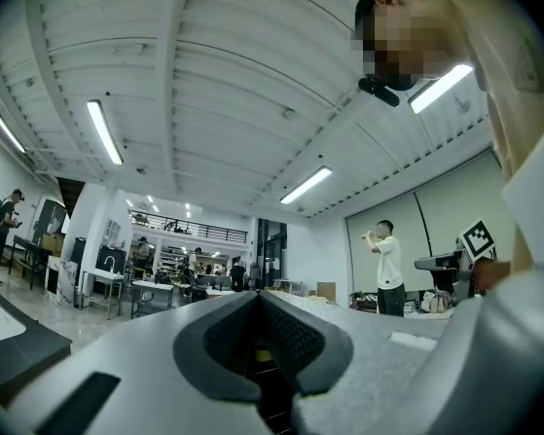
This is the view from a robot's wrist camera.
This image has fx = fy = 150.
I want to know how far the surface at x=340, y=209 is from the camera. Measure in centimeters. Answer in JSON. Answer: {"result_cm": 347.8}
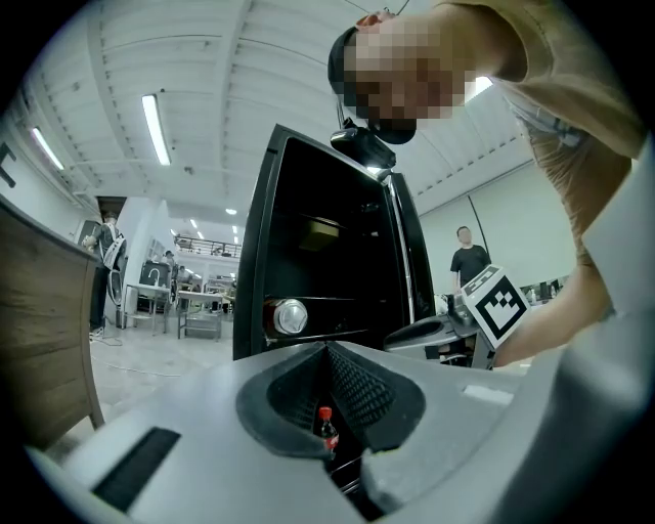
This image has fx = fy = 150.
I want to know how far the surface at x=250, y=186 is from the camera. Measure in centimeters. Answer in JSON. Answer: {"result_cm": 259.1}
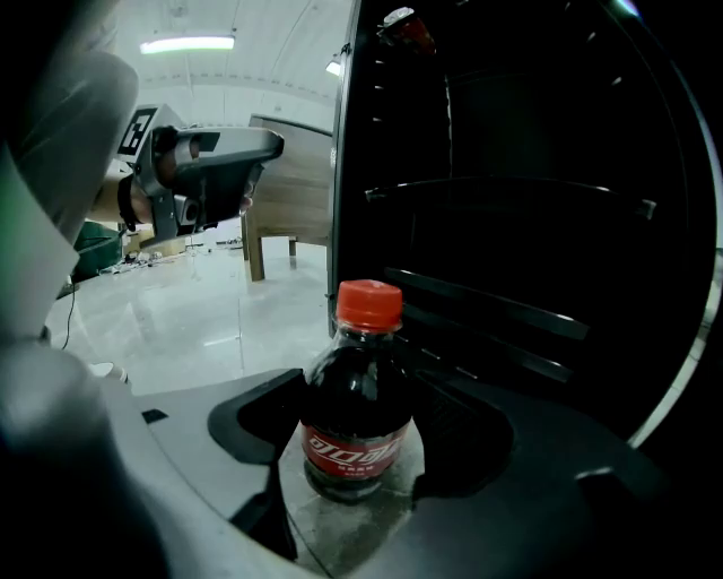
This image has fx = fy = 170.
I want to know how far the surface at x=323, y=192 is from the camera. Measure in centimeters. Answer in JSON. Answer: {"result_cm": 79.1}
